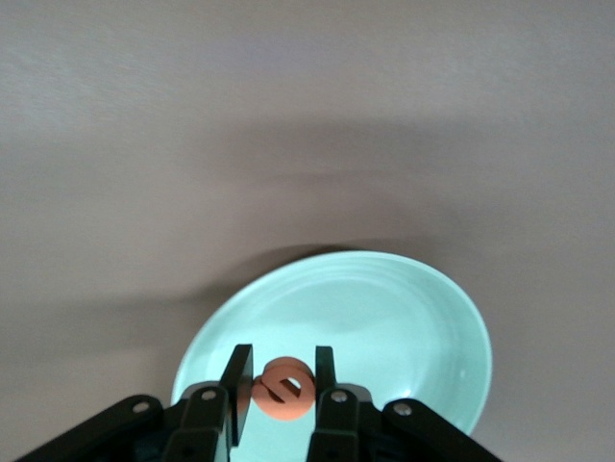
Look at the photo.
Pick the nearer of the surface at (69, 415) and the surface at (581, 298).
The surface at (69, 415) is closer to the camera.
What depth does the camera see the surface at (526, 92) at? In m, please.
Depth: 0.215 metres.
Which of the surface at (451, 125) or the surface at (158, 424) is the shorter distance from the camera?
The surface at (158, 424) is closer.
